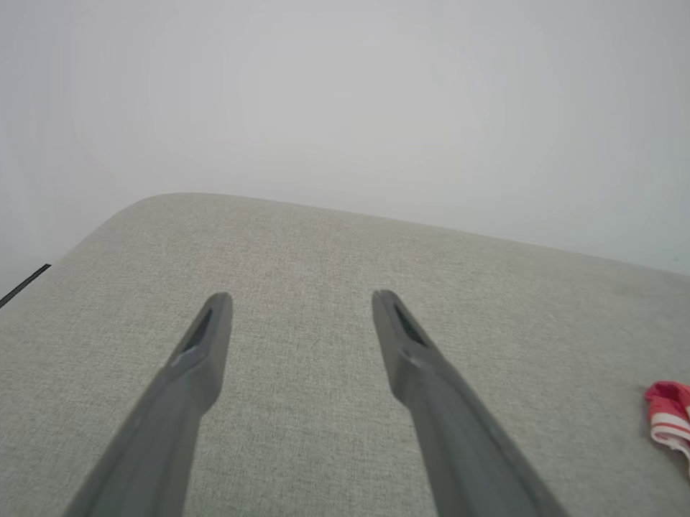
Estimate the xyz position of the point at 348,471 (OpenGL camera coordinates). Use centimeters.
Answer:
(0.1, -11.3, -18.9)

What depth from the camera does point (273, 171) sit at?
1.872 ft

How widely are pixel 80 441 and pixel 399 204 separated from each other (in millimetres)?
524

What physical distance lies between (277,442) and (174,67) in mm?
521

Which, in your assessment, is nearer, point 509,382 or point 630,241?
point 509,382

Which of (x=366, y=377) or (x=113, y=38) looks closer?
(x=366, y=377)

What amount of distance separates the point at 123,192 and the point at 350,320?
534 mm

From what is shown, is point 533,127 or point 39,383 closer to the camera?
point 39,383

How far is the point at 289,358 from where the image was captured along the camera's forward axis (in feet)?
0.777

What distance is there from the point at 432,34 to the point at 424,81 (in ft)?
0.194

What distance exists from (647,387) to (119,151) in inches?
27.88

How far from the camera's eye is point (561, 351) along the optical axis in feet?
0.932

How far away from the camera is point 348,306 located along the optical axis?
28.7 centimetres

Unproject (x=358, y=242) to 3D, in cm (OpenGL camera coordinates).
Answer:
(1.2, 1.8, -37.0)

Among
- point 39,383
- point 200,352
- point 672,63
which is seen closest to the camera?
point 200,352

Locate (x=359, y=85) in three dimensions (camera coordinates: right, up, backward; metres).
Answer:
(0.019, 0.251, -0.502)

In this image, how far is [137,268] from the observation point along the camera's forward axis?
0.938 feet

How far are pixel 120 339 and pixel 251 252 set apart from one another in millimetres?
137

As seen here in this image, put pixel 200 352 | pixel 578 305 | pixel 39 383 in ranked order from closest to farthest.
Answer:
pixel 200 352 < pixel 39 383 < pixel 578 305

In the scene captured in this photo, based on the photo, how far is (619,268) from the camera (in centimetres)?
40.9

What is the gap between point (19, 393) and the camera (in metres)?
0.184

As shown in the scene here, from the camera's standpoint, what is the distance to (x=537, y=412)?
0.239 meters

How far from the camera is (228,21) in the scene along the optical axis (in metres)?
0.446
